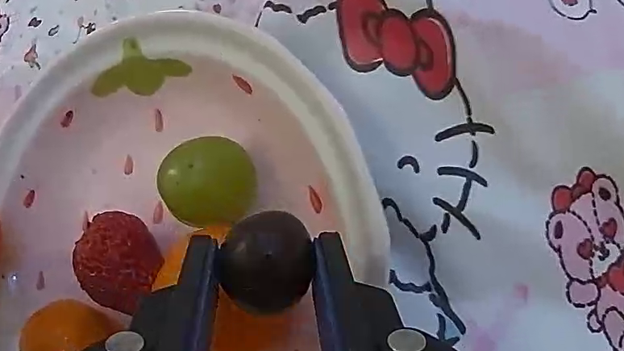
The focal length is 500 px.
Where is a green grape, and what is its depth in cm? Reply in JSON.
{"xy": [205, 174], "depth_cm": 16.1}
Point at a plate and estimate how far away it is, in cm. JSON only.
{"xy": [84, 142], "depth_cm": 21.7}
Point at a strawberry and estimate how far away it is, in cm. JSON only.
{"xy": [115, 255], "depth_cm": 16.2}
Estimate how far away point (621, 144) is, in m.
0.108
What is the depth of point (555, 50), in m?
0.122
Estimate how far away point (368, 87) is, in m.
0.154
